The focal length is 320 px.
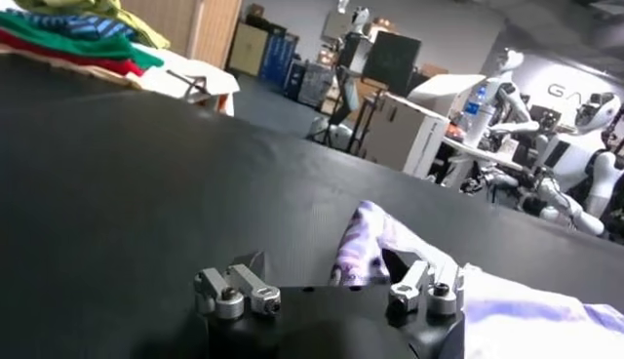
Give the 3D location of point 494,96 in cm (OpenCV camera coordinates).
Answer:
(152.3, -70.1, 265.1)

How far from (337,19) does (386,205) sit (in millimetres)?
6644

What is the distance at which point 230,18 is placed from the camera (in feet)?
7.328

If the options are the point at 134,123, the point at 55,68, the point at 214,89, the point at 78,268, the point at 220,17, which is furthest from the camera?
the point at 220,17

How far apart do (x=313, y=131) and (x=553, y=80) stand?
4808 mm

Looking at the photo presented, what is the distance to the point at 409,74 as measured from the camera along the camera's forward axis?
2055 millimetres

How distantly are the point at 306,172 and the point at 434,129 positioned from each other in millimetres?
989

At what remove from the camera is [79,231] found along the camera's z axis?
210 millimetres

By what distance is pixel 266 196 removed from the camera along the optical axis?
1.140ft

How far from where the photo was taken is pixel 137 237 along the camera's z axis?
0.224 metres

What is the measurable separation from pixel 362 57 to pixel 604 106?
1872 mm

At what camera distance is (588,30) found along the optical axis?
5.395 metres

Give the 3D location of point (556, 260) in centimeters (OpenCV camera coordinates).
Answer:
(35.5, 11.7, 46.1)

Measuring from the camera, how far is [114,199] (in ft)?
0.836

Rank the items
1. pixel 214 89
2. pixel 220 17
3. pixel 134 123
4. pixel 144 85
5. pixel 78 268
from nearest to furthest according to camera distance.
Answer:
1. pixel 78 268
2. pixel 134 123
3. pixel 144 85
4. pixel 214 89
5. pixel 220 17

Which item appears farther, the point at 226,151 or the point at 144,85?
the point at 144,85

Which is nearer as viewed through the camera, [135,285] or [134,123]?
[135,285]

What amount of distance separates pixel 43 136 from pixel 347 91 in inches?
136.44

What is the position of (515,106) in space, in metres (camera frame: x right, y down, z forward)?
(1.613, -0.582, 2.522)

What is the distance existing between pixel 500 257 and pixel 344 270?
11.87 inches

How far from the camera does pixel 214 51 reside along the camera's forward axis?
7.203 ft

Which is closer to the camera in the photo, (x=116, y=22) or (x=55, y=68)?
(x=55, y=68)

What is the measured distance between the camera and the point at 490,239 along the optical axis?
0.453 m
